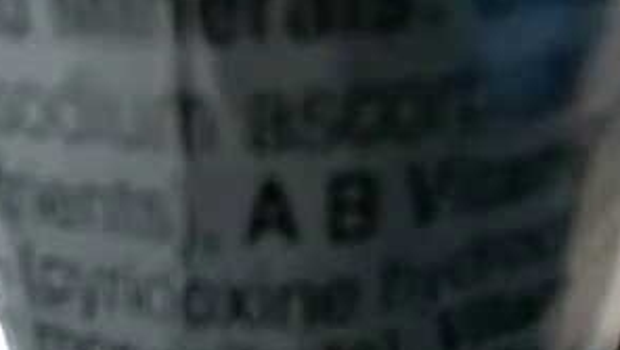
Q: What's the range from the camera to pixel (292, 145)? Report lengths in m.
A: Around 0.043 metres
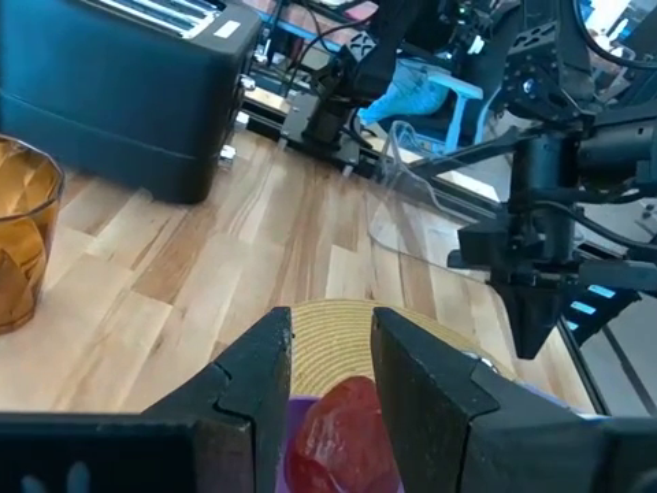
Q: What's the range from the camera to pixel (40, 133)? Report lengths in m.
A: Around 0.418 metres
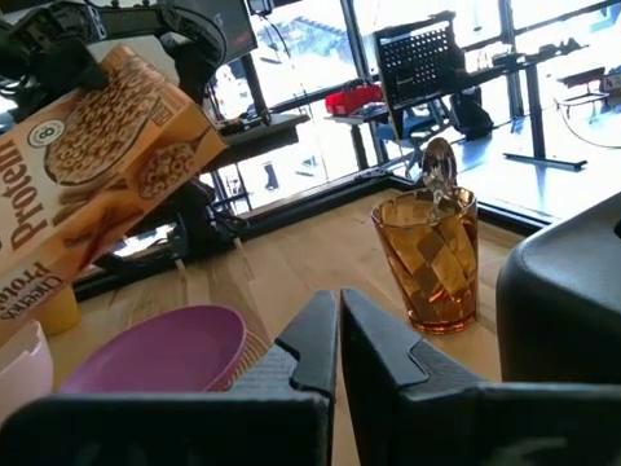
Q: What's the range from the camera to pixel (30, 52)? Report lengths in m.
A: Around 0.458 metres
